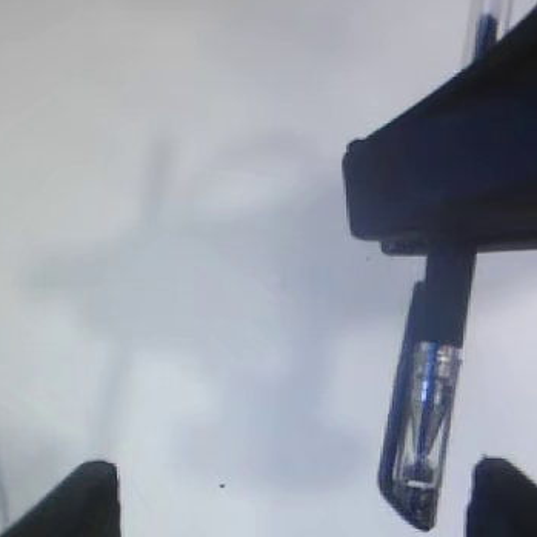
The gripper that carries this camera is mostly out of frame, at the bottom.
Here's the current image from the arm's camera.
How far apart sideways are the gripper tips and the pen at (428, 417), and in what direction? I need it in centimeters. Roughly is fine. Approximately 3 cm right.
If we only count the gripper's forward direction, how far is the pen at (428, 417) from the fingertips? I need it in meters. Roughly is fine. 0.04 m forward.
